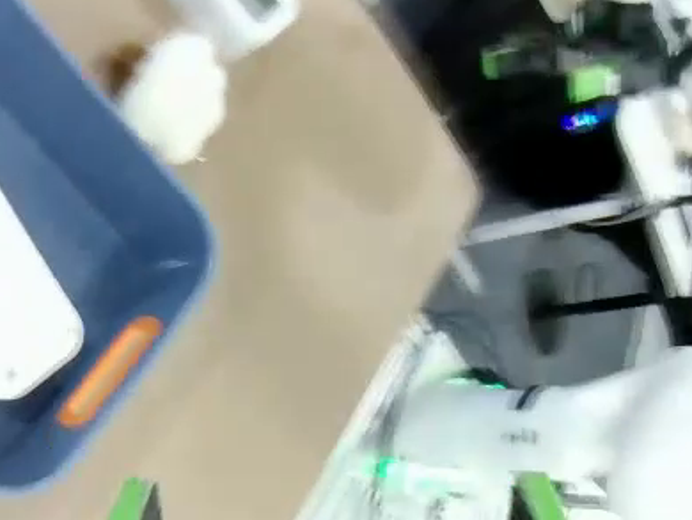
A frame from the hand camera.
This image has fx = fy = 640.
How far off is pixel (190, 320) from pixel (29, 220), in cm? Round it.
Around 14 centimetres, point to point.

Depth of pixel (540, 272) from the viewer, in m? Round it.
About 2.69 metres.

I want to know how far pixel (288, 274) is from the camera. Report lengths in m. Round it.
About 0.53 metres from the camera.

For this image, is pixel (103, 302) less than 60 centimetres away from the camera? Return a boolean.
True

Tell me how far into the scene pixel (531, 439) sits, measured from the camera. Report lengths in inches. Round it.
Roughly 27 inches.

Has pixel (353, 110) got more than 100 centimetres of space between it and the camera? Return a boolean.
False

